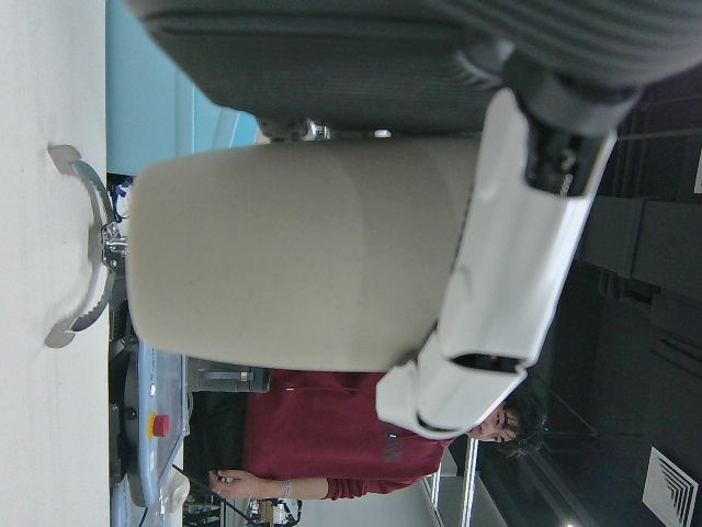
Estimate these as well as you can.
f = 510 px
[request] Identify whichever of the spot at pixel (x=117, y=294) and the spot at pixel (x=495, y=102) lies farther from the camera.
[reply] the spot at pixel (x=117, y=294)
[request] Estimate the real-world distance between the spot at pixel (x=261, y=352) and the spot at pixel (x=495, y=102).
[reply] roughly 72 mm
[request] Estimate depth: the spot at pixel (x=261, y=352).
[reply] roughly 114 mm
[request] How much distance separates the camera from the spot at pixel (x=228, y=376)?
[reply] roughly 985 mm
